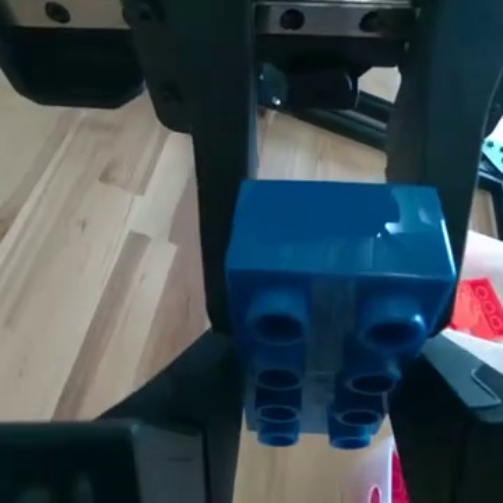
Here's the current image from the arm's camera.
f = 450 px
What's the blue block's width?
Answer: Approx. 1.3 inches.
